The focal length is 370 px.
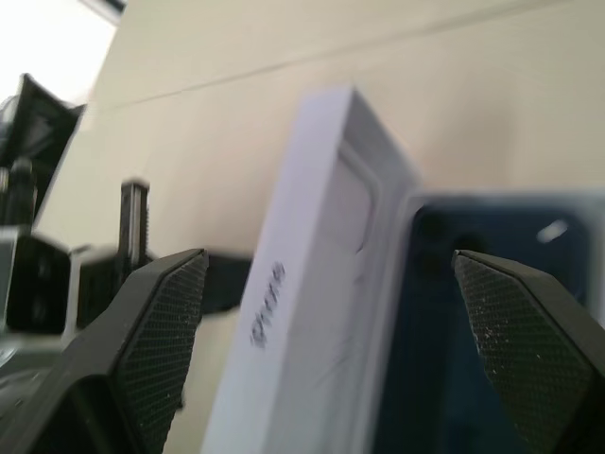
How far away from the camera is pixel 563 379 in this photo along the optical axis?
0.201 ft

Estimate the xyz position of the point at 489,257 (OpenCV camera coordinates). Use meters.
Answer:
(0.047, 0.008, 0.091)

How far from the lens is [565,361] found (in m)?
0.061

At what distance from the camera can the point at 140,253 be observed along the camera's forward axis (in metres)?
0.187

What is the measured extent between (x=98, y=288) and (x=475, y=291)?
172mm

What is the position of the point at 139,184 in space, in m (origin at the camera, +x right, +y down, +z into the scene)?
(-0.084, -0.022, 0.197)

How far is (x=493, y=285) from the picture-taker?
0.084m

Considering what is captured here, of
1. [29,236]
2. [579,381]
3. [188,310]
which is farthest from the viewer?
[29,236]

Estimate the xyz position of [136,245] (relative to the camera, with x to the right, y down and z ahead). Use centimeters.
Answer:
(-8.0, 0.9, 18.6)

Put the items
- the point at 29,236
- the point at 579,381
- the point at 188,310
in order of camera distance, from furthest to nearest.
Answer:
1. the point at 29,236
2. the point at 188,310
3. the point at 579,381

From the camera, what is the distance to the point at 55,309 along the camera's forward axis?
0.174m

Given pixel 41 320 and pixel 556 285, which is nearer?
pixel 556 285

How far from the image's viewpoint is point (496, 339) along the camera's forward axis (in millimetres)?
81

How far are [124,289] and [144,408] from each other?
0.074ft

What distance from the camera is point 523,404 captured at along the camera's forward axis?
7.1cm

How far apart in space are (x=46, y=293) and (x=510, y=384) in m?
0.183

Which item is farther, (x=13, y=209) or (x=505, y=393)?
(x=13, y=209)

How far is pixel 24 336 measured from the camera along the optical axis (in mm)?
162

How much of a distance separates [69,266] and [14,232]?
0.036 metres

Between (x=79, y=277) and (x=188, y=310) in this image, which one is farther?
(x=79, y=277)

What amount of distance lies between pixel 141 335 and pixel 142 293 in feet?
0.034

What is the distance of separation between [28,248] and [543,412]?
18.8cm

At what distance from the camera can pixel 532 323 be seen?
69 millimetres
